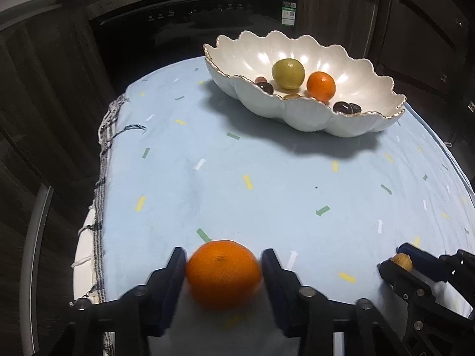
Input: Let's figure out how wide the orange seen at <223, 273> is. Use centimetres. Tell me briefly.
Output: Something like 4.2 centimeters.
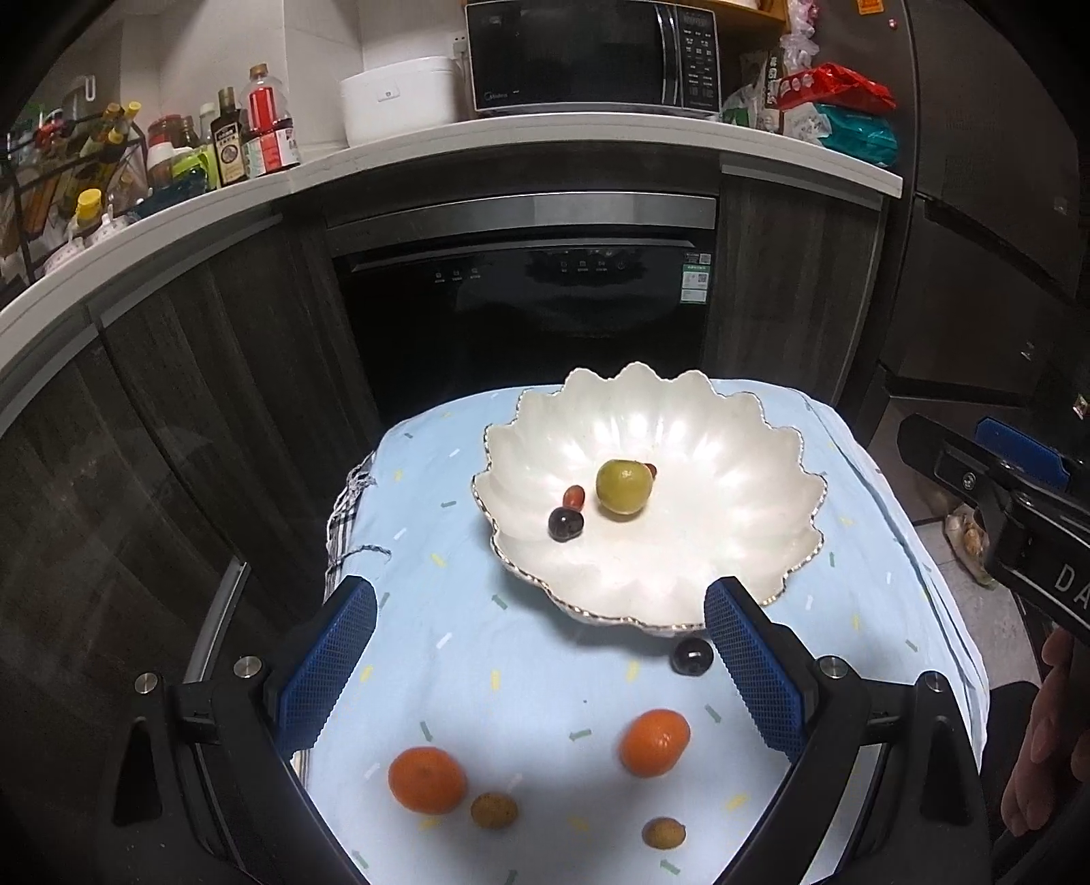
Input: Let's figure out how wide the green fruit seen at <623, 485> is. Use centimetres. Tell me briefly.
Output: Something like 4.6 centimeters.
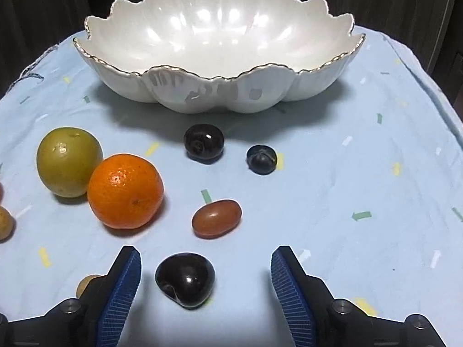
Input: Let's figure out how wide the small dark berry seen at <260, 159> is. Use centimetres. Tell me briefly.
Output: Something like 2.1 centimeters.
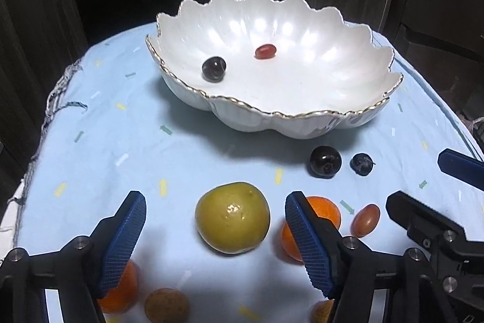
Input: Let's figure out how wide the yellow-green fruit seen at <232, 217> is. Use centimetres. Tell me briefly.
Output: Something like 4.5 centimeters.
